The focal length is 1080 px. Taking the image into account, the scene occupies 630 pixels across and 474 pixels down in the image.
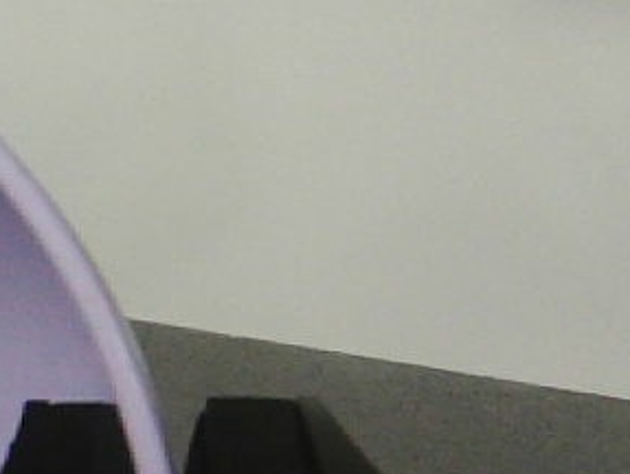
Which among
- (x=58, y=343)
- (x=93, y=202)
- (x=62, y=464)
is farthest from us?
(x=93, y=202)

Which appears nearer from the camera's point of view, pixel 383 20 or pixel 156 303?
pixel 383 20

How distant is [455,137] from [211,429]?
57.8 centimetres

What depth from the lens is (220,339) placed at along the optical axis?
30.14 inches

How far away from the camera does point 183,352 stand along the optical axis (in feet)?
2.459

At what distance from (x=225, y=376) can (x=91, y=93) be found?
20.9 centimetres

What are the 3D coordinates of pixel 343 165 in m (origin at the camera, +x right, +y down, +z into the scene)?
(0.018, -0.045, 0.697)

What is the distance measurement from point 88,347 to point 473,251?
1.912ft

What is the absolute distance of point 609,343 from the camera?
2.333 feet

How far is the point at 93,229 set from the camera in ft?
2.494

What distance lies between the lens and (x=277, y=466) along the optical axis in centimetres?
10.4

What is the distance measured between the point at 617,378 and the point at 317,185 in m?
0.221

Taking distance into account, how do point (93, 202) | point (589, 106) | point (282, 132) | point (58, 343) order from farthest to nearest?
point (93, 202), point (282, 132), point (589, 106), point (58, 343)

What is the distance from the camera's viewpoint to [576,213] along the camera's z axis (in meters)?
0.678

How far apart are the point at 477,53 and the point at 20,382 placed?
1.754 feet

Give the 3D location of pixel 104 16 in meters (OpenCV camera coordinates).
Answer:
(-0.135, -0.143, 0.689)

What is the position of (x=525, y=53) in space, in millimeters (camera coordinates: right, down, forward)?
(119, -105, 642)

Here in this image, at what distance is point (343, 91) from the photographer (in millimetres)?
675

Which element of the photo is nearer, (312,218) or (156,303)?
(312,218)

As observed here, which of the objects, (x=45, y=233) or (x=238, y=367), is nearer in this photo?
(x=45, y=233)

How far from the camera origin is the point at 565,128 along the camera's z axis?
656 millimetres

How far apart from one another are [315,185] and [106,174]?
0.146m

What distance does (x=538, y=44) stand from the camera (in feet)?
2.096
